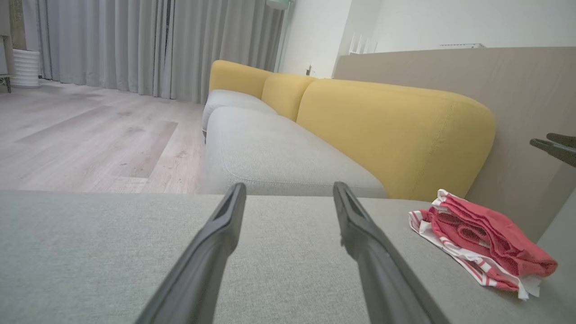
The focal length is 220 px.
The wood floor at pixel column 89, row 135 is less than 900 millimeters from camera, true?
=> no
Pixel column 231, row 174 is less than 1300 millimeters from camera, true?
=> yes
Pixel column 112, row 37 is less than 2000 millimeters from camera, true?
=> no
